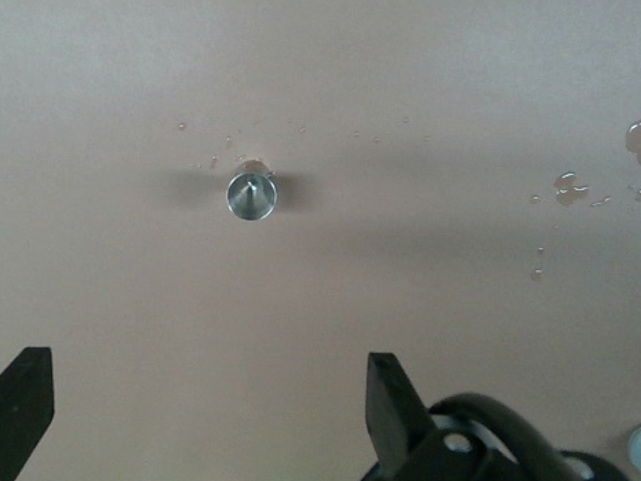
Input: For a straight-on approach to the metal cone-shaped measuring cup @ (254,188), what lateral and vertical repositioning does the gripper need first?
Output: 2.1 centimeters right; 1.1 centimeters up
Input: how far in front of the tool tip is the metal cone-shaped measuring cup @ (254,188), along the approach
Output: 43.7 centimeters
